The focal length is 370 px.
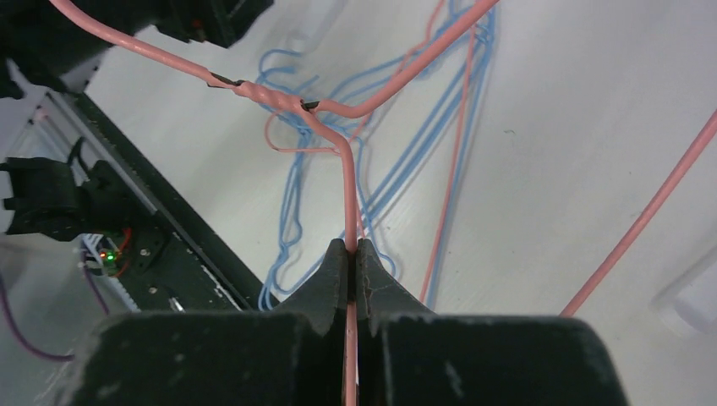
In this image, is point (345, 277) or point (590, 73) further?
point (590, 73)

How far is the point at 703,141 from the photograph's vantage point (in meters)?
0.314

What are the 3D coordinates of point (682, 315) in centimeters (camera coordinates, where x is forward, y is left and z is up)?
(28.5, -25.6, -8.7)

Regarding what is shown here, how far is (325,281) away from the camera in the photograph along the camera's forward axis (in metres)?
0.097

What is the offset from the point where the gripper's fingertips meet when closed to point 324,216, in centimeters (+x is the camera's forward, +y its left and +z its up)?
(28.0, 3.6, 0.3)

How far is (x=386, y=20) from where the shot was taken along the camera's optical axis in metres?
0.436

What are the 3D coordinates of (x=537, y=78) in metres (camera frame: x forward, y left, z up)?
(0.369, -0.184, 0.128)

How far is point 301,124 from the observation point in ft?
1.478

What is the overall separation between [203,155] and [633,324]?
521 mm

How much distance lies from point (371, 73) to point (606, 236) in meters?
0.298

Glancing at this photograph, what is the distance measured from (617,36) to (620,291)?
9.50 inches

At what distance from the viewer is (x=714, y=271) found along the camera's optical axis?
0.286 metres

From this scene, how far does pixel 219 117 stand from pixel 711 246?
0.549 metres

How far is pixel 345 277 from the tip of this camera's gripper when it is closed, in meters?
0.049

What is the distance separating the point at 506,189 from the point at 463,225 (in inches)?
2.17

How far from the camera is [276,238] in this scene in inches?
17.66

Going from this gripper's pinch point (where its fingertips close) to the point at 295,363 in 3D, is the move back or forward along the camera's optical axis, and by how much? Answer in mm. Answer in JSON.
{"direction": "back", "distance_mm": 116}

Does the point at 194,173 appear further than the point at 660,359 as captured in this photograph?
Yes

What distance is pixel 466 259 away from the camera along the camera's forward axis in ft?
1.213

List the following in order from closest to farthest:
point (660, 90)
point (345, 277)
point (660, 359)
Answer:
point (345, 277) → point (660, 359) → point (660, 90)

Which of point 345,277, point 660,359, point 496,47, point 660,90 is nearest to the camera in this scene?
point 345,277

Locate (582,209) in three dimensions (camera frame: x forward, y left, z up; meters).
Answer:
(0.340, -0.211, -0.005)

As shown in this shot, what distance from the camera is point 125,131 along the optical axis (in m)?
0.567

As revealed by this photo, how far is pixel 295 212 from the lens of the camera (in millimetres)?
444

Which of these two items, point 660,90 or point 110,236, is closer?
point 660,90

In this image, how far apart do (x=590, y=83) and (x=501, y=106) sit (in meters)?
0.083

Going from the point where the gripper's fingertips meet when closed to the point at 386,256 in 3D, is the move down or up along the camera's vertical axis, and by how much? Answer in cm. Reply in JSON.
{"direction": "down", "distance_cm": 3.9}
